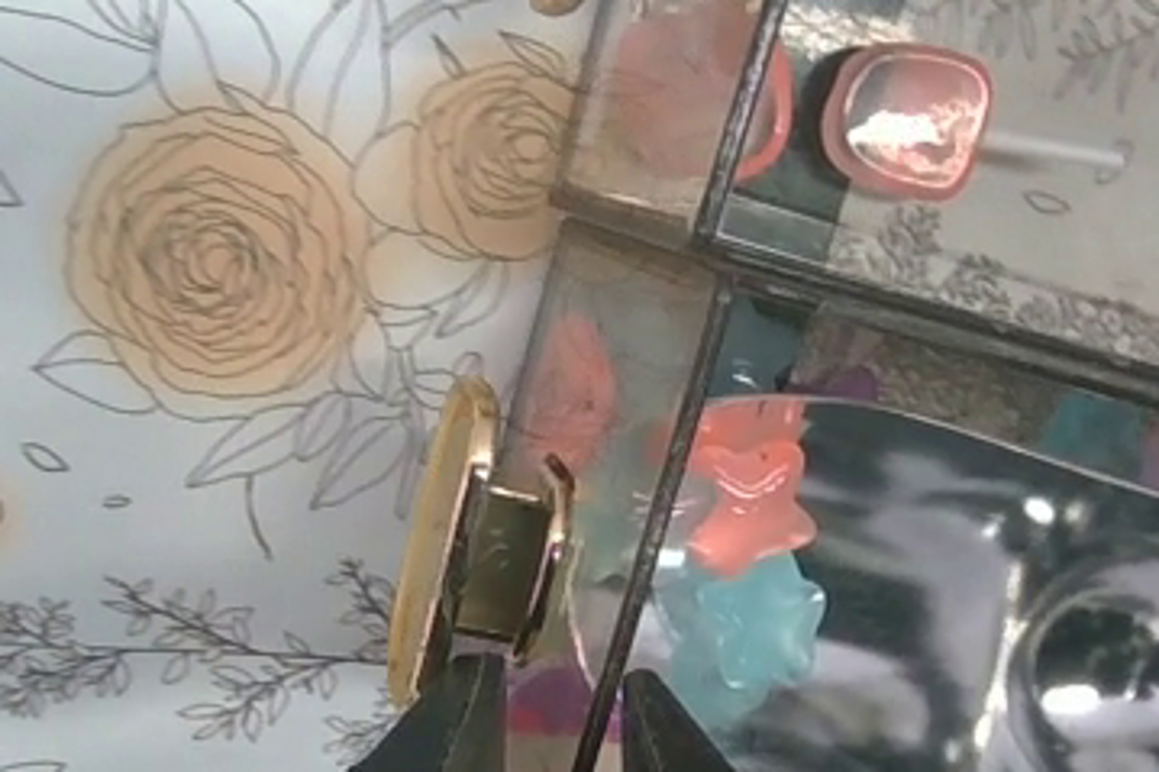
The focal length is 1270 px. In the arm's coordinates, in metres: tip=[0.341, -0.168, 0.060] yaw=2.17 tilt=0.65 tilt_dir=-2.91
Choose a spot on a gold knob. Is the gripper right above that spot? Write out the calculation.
Gold knob: at (482, 560)
Where the gripper would land: (482, 584)
Offset right in the image ≈ -0.008 m
Offset up in the image ≈ 0.015 m
Image right, in the arm's axes = (cos(yaw), sin(yaw)) = (cos(2.17), sin(2.17)) = (-0.564, 0.826)
Image up, in the arm's axes = (-sin(yaw), cos(yaw)) = (-0.826, -0.564)
Move = offset right × image right + offset up × image up = -0.008 × (-0.564, 0.826) + 0.015 × (-0.826, -0.564) = (-0.008, -0.015) m
Goal = tip + move = (0.341, -0.168) + (-0.008, -0.015) = (0.333, -0.183) m
Distance to move = √((-0.008)² + (-0.015)²) = 0.017 m
Lined up (within 0.02 m)? 0.017 < 0.02, so yes
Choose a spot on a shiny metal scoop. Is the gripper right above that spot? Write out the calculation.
Shiny metal scoop: at (1086, 683)
Where the gripper would land: (482, 584)
Offset right in the image ≈ 0.089 m
Offset up in the image ≈ -0.016 m
Image right, in the arm's axes = (cos(yaw), sin(yaw)) = (cos(2.17), sin(2.17)) = (-0.564, 0.826)
Image up, in the arm's axes = (-sin(yaw), cos(yaw)) = (-0.826, -0.564)
Move = offset right × image right + offset up × image up = 0.089 × (-0.564, 0.826) + (-0.016) × (-0.826, -0.564) = (-0.037, 0.083) m
Goal = tip + move = (0.341, -0.168) + (-0.037, 0.083) = (0.304, -0.085) m
Distance to move = √((-0.037)² + 0.083²) = 0.091 m
Lined up (within 0.02 m)? 0.091 ≥ 0.02, so no
